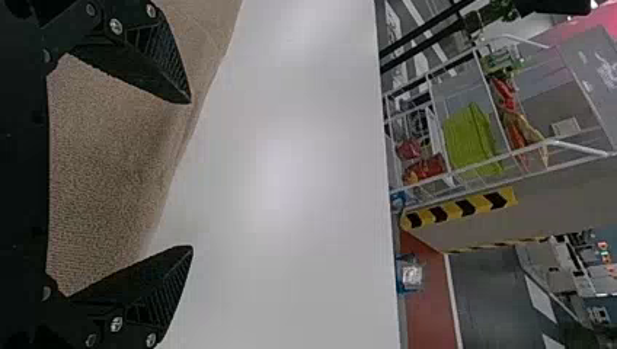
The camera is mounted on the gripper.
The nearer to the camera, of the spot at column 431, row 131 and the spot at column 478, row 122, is the spot at column 478, row 122.
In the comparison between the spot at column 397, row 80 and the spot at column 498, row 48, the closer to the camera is the spot at column 498, row 48.
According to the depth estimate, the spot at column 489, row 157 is 5 feet from the camera.
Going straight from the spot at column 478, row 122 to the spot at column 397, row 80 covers 7 feet.
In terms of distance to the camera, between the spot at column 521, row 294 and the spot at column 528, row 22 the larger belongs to the spot at column 528, row 22.
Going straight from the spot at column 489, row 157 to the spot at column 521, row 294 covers 16 feet.
